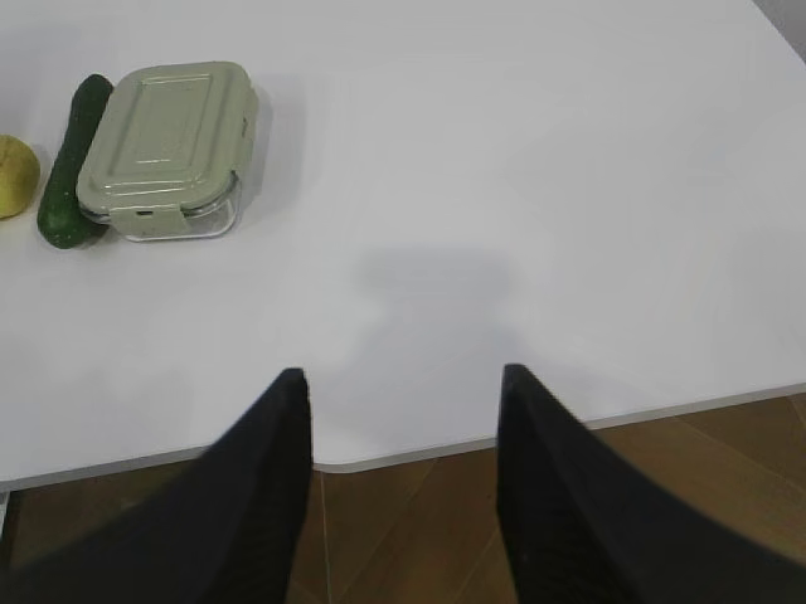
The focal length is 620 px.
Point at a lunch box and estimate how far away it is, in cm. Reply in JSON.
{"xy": [168, 144], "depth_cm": 41.0}
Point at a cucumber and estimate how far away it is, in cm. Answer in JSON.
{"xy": [74, 165], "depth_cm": 43.5}
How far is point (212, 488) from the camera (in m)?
0.078
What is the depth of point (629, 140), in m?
0.464
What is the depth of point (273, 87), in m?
0.527
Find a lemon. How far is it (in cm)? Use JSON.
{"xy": [14, 176], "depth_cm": 45.0}
